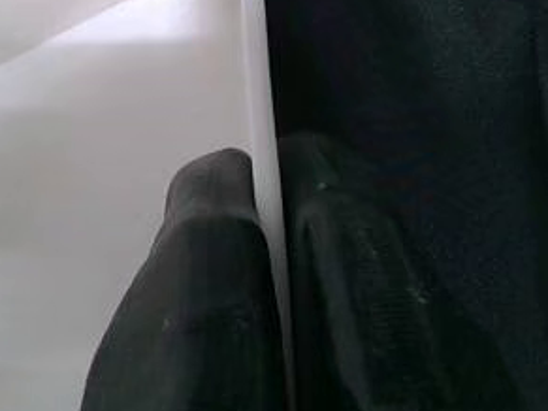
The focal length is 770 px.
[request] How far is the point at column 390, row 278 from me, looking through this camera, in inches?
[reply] 2.6 inches
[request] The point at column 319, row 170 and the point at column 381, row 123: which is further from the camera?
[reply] the point at column 381, row 123
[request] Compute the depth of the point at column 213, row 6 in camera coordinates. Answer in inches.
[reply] 5.2 inches
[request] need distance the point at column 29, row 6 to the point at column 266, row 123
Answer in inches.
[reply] 2.8 inches
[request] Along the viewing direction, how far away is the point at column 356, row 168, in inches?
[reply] 3.1 inches
